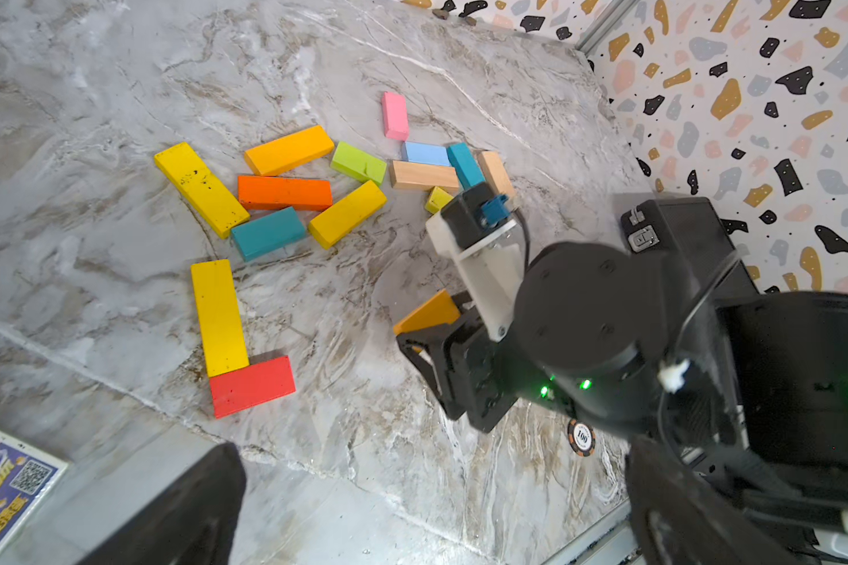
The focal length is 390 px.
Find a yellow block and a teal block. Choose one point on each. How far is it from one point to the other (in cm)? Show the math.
Yellow block: at (181, 163), depth ≈ 35.7 cm
Teal block: at (276, 230), depth ≈ 37.1 cm
Difference in the image plane ≈ 10.1 cm
Depth difference = 37.1 − 35.7 = 1.4 cm
Straight-line distance = √(difference in the image plane² + depth difference²) = √(10.1² + 1.4²) = 10.2 cm
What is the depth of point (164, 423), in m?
0.29
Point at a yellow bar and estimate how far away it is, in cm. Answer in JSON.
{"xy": [356, 206], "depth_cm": 42.2}
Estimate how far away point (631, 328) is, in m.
0.14
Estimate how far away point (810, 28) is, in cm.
57.0
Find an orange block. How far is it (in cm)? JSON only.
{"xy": [261, 192], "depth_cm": 38.1}
